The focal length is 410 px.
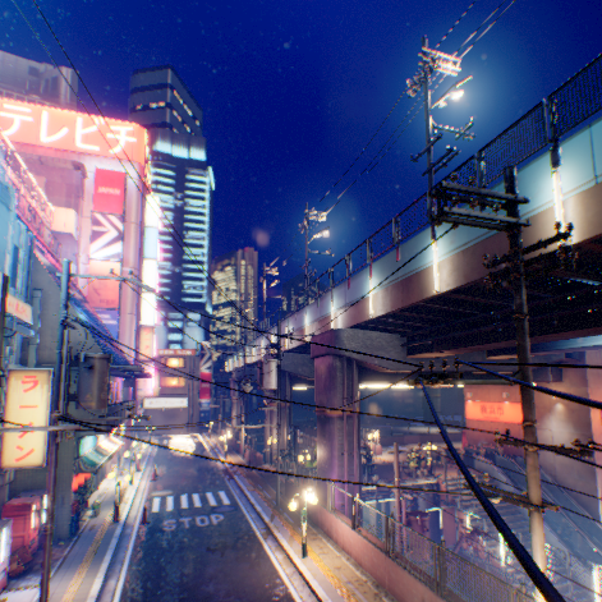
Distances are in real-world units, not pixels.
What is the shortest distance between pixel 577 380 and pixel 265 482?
2180 centimetres

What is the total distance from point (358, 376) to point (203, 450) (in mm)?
27397

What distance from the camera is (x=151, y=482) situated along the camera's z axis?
92.7ft

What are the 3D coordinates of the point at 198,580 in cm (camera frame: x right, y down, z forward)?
(-339, 937, 1309)

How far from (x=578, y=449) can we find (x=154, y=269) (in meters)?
42.5

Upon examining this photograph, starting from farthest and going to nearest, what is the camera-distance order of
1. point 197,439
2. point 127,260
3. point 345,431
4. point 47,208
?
point 197,439
point 127,260
point 47,208
point 345,431

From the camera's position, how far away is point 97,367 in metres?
12.2

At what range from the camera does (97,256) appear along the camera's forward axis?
39551mm

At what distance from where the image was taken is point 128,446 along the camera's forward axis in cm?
3782

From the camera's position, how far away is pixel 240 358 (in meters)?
56.5

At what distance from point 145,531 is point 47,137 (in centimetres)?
3822

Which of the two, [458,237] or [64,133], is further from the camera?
[64,133]

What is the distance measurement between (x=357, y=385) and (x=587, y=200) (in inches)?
574

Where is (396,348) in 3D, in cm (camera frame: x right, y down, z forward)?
(530, 267, 2198)

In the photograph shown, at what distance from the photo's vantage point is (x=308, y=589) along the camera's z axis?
12119mm

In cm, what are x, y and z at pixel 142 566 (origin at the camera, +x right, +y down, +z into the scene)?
(-571, 966, 1437)

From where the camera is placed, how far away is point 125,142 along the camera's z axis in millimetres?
43435

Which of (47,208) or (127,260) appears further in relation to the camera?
(127,260)

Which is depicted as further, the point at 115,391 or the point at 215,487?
the point at 115,391

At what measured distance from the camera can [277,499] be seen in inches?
831

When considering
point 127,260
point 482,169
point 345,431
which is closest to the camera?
point 482,169

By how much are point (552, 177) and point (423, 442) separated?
38071mm

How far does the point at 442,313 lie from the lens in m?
18.1
